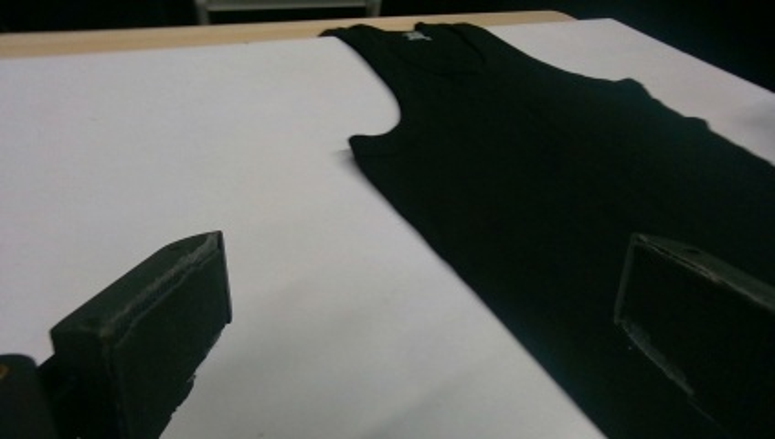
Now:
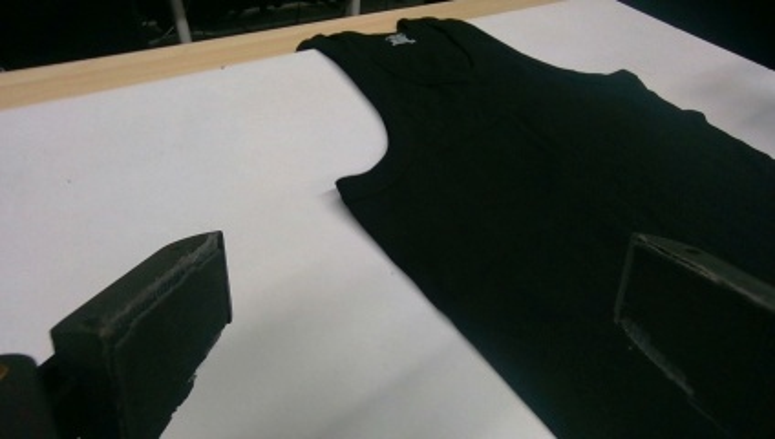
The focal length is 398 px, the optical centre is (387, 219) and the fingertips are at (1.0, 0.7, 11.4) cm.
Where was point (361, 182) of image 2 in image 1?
[373, 143]
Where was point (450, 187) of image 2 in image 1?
[459, 157]
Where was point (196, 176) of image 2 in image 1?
[214, 127]
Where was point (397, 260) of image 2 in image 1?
[403, 212]
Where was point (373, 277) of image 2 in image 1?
[380, 228]
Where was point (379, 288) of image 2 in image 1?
[385, 235]
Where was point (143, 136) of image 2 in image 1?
[167, 89]
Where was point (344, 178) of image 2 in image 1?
[357, 136]
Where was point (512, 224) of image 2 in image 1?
[518, 193]
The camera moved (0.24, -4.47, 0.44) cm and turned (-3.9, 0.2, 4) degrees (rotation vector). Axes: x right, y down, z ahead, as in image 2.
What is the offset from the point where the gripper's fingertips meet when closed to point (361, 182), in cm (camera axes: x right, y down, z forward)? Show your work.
Match in image 1: (373, 143)
Lens distortion: small
Without the rotation = (373, 143) rotated by (3.9, -0.2, -4) degrees = (365, 116)
Parallax in y = 116 - 182 = -66 px
Pixels from centre = 116 - 219 = -103 px
Depth = (focal length * move down - pixels from centre * move ahead) / parallax = (398 * (-4.47) - (-103) * 0.44) / (-66) = (-1779.06 - (-45.32)) / (-66) = -1733.74 / (-66) = 26.3 cm
Right of the camera = (x - centre x) * depth / focal length = (361 - 387) * 26.3 / 398 = -1.7 cm
Down from the camera = (y - centre y) * depth / focal length = (182 - 219) * 26.3 / 398 = -2.4 cm
Offset = (right, down, depth) - fingertips = (-1.7, -2.4, 26.3) - (1.0, 0.7, 11.4) = (-2.7, -3.1, 14.9) cm
Between the fingers? no
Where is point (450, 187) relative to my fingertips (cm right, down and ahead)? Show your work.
Match in image 1: (459, 157)
Lens distortion: small
Without the rotation = (459, 157) rotated by (3.9, -0.2, -4) degrees = (453, 124)
Parallax in y = 124 - 187 = -63 px
Pixels from centre = 124 - 219 = -95 px
Depth = (focal length * move down - pixels from centre * move ahead) / parallax = (398 * (-4.47) - (-95) * 0.44) / (-63) = (-1779.06 - (-41.8)) / (-63) = -1737.26 / (-63) = 27.6 cm
Right of the camera = (x - centre x) * depth / focal length = (450 - 387) * 27.6 / 398 = 4.4 cm
Down from the camera = (y - centre y) * depth / focal length = (187 - 219) * 27.6 / 398 = -2.2 cm
Offset = (right, down, depth) - fingertips = (4.4, -2.2, 27.6) - (1.0, 0.7, 11.4) = (3.4, -2.9, 16.2) cm
Between the fingers? no
